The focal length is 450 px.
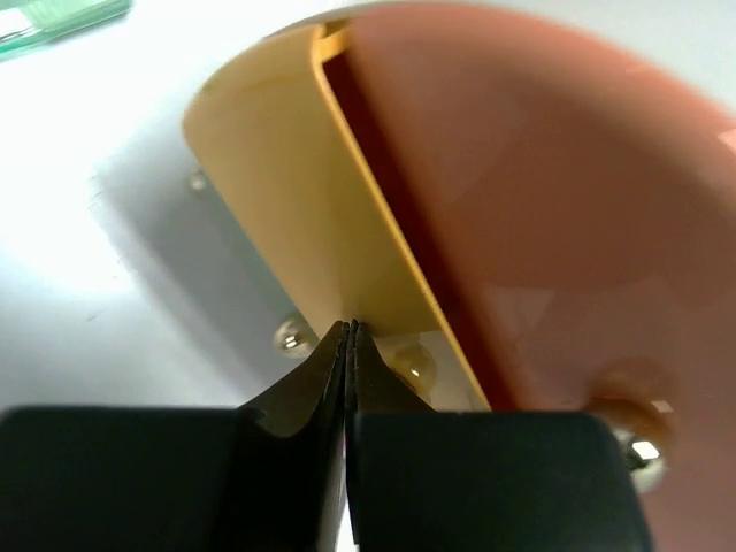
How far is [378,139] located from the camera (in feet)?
0.344

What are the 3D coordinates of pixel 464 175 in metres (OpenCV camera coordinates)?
(0.020, -0.023, 0.095)

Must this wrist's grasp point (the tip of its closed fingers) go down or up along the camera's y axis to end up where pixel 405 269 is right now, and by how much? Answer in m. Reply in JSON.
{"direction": "up", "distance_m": 0.020}

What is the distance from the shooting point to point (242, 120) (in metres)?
0.126

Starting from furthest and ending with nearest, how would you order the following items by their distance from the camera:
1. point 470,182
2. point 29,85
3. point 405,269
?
point 29,85
point 405,269
point 470,182

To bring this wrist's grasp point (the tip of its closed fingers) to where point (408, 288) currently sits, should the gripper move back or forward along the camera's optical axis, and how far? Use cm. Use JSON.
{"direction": "back", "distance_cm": 2.7}

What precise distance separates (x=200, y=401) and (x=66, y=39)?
7.57 inches

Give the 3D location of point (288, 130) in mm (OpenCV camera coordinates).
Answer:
(-20, -39, 114)

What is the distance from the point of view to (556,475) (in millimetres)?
31

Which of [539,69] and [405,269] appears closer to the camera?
[539,69]

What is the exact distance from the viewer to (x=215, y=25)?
0.244 metres

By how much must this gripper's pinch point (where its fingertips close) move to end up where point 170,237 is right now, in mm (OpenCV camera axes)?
(-99, -41, 90)

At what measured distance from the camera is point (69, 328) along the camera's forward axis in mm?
214

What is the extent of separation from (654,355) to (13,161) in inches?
9.77

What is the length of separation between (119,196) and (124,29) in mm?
81

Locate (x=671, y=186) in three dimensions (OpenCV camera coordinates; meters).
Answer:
(0.047, -0.015, 0.070)

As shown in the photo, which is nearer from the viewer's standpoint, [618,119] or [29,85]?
[618,119]

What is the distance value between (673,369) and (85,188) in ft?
0.790

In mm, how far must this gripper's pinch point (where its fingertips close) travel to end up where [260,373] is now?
149

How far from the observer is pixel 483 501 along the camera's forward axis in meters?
0.030

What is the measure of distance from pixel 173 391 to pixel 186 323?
0.038m

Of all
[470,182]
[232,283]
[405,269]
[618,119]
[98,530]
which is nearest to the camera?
[98,530]

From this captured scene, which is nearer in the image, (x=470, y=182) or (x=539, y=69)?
(x=539, y=69)

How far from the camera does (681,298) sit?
0.079 metres

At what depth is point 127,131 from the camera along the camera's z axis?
0.222 meters

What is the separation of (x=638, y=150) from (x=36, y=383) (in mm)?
251

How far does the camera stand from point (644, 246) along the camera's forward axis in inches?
3.08
